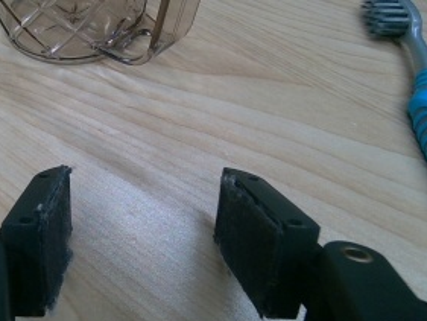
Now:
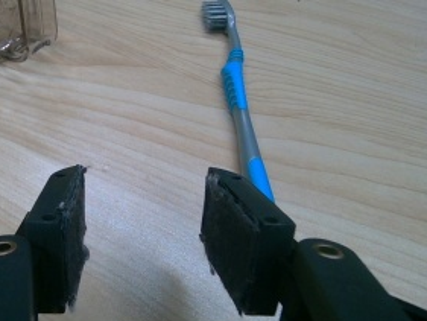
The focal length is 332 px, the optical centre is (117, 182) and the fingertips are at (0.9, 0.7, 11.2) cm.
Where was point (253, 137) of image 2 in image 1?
out of view
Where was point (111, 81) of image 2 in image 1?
[250, 100]
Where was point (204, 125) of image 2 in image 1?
[391, 182]
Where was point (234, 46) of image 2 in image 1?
[426, 64]
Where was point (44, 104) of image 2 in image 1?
[162, 126]
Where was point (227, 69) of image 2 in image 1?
[426, 101]
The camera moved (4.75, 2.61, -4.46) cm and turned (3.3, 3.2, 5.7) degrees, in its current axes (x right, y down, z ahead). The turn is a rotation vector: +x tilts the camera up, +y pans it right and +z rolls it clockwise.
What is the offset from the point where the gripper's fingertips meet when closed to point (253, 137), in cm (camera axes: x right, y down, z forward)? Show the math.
Match in image 1: out of view, so can't triangulate
Estimated depth: about 15.1 cm
Right of the camera = (x - centre x) * depth / focal length = (253 - 117) * 15.1 / 332 = 6.2 cm
Down from the camera = (y - centre y) * depth / focal length = (137 - 182) * 15.1 / 332 = -2.0 cm
Offset = (right, down, depth) - fingertips = (6.2, -2.0, 15.1) - (0.9, 0.7, 11.2) = (5.3, -2.7, 3.9) cm
Would the fingertips close on that exact spot? no
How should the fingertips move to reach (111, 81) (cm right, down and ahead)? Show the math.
Match in image 1: (250, 100)
Lens distortion: small
Corrected for the turn = (250, 100) rotated by (-3.3, -3.2, -5.7) degrees = (220, 110)
Shift in x = 220 - 111 = 109 px
Pixels from centre = 220 - 117 = 103 px
Depth = (focal length * move right - pixels from centre * move ahead) / shift = (332 * 4.75 - 103 * (-4.46)) / 109 = (1577 - (-459.38)) / 109 = 2036.38 / 109 = 18.7 cm
Right of the camera = (x - centre x) * depth / focal length = (111 - 117) * 18.7 / 332 = -0.3 cm
Down from the camera = (y - centre y) * depth / focal length = (81 - 182) * 18.7 / 332 = -5.7 cm
Offset = (right, down, depth) - fingertips = (-0.3, -5.7, 18.7) - (0.9, 0.7, 11.2) = (-1.2, -6.4, 7.5) cm
Would the fingertips close on that exact spot? no
